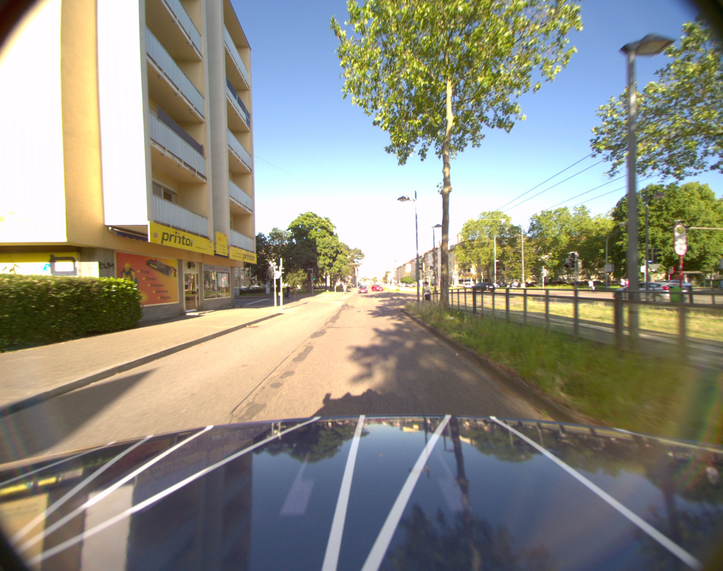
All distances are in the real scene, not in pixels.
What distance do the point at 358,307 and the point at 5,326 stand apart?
49.0 ft

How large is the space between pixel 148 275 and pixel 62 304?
14.7ft

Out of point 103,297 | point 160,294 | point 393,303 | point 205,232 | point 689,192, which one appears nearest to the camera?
point 103,297

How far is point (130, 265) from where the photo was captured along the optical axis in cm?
1015

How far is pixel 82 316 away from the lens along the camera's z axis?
7.38 meters

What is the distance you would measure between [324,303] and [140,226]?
15.4 meters

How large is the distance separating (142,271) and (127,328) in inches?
126

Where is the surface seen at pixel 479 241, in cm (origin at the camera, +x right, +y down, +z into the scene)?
(3179, -1269, 6900)

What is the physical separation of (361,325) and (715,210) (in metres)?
64.6

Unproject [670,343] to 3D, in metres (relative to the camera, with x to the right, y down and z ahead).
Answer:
(7.34, 1.33, 6.06)

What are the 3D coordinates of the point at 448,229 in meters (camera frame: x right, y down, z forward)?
(3.16, -2.19, 9.41)

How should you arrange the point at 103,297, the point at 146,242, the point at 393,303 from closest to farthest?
the point at 103,297
the point at 146,242
the point at 393,303

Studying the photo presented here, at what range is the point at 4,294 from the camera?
575 cm

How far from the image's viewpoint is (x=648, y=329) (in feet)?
25.7

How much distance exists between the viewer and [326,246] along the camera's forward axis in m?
41.0

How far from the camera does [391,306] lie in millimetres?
18185

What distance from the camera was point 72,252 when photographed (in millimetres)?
8636

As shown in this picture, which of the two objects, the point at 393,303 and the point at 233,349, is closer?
the point at 233,349

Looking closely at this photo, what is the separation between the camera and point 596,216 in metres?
65.0

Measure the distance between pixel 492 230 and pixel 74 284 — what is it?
238 ft

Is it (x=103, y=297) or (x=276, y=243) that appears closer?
(x=103, y=297)

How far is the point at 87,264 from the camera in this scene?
347 inches

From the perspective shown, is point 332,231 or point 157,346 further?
point 332,231
